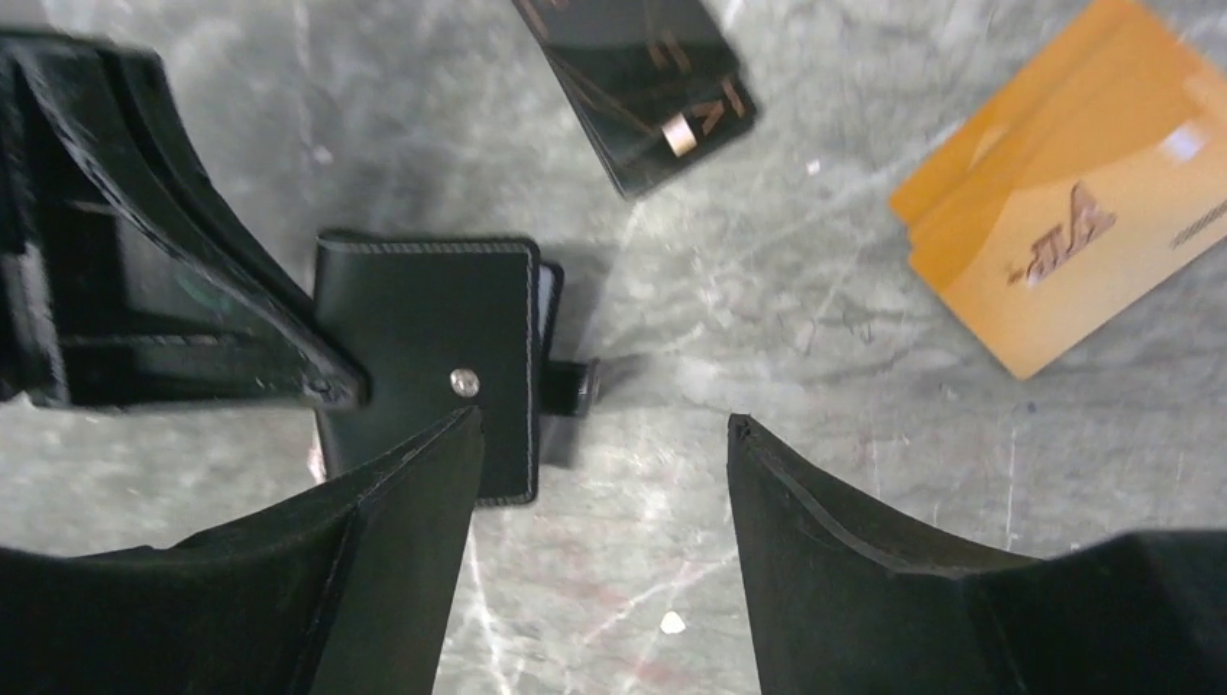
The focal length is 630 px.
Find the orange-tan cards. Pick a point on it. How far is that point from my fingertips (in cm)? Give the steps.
Where the fingertips would meet: at (600, 423), depth ≈ 14.9 cm
Orange-tan cards: at (1064, 203), depth ≈ 19.0 cm
Ahead = object depth - fingertip depth = 19.0 - 14.9 = 4.1 cm
Right of the fingertips ≈ 14.0 cm
Down from the fingertips ≈ -6.2 cm
Straight-line distance = √(ahead² + right² + down²) = √(4.1² + 14.0² + (-6.2)²) = 15.9 cm
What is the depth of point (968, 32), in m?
0.194
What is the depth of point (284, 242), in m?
0.281
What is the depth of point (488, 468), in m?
0.225
